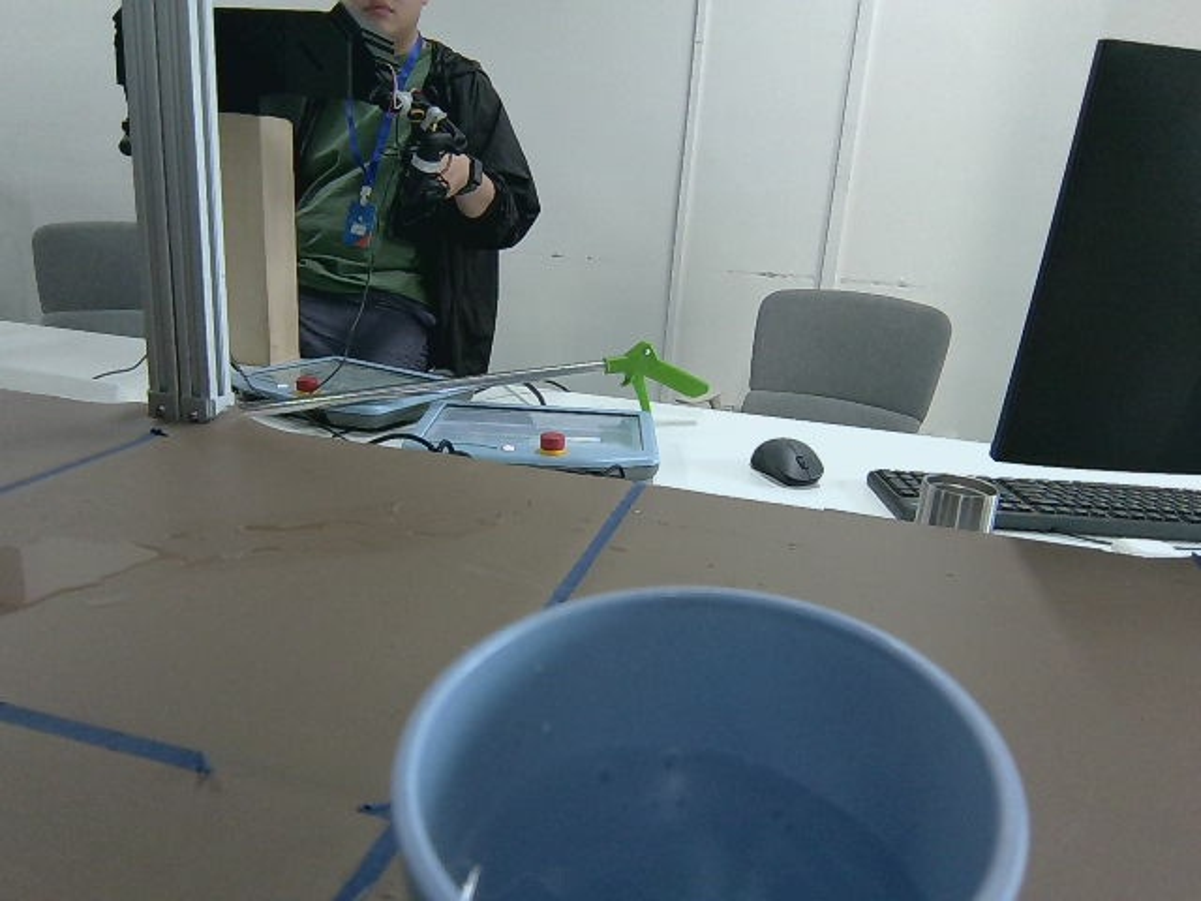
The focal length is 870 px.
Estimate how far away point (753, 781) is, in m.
0.15
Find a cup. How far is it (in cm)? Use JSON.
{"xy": [952, 502], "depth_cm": 67.0}
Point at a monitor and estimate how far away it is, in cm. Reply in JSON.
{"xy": [1102, 395], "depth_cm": 67.4}
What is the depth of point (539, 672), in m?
0.15
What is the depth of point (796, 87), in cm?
232.9
